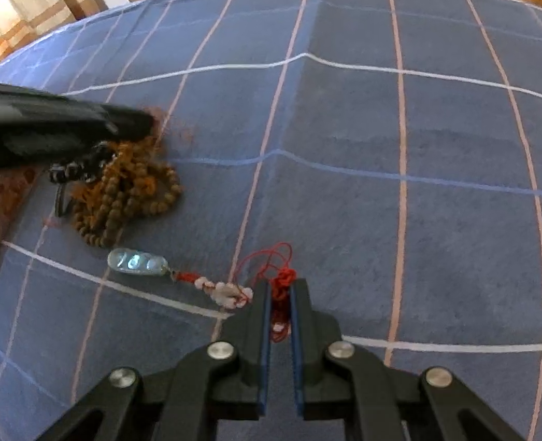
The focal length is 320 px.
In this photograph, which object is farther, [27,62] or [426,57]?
[27,62]

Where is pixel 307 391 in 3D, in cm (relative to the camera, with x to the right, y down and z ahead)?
(0.8, 4.0, 6.6)

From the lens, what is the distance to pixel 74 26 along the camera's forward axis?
38.4cm

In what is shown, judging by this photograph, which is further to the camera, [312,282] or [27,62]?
[27,62]

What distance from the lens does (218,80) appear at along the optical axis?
233 millimetres

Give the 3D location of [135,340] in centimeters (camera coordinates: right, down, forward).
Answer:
(-7.7, 6.8, 16.0)

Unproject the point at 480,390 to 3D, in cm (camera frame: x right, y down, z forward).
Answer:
(10.0, 8.3, 11.2)

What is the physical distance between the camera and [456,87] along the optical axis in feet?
0.607

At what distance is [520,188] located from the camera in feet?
0.481

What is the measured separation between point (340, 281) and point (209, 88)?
0.175 meters

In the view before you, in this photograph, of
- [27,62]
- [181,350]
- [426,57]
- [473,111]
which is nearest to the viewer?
[181,350]

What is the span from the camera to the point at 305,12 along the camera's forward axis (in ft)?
0.821

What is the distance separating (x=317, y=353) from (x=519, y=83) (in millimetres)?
252

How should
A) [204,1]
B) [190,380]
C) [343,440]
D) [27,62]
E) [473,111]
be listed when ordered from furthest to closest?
1. [27,62]
2. [204,1]
3. [473,111]
4. [343,440]
5. [190,380]

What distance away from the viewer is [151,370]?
0.493ft

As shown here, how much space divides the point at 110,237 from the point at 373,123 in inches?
7.20

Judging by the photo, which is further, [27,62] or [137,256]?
[27,62]

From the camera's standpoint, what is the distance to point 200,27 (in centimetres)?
28.0

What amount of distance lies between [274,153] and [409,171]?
81mm

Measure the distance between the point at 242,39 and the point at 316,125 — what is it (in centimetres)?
13.0

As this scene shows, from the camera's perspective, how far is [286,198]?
6.91 inches

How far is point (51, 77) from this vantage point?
337 mm

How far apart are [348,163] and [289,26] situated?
0.157 metres
